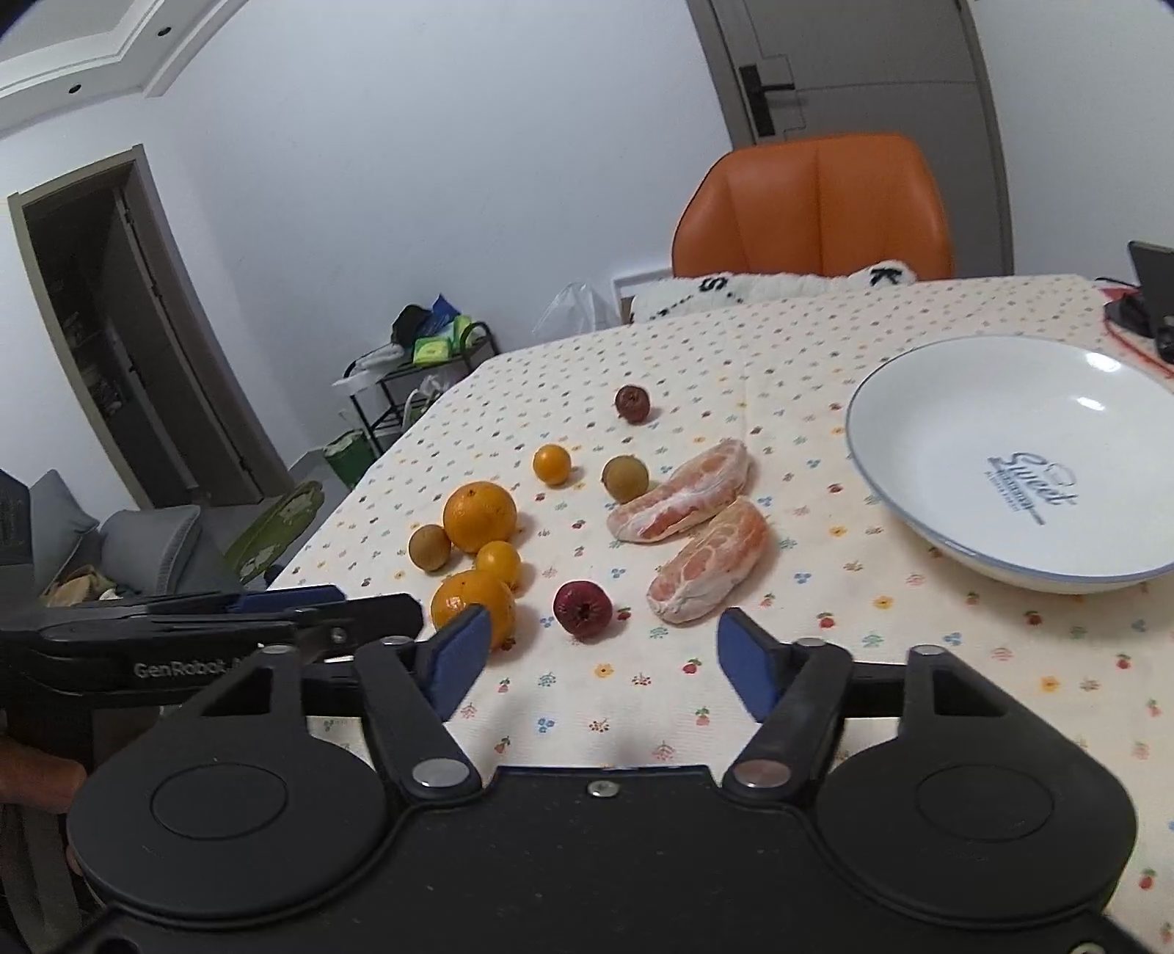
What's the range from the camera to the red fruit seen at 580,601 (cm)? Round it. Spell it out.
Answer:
twenty-two centimetres
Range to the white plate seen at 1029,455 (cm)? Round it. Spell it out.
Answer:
twenty-two centimetres
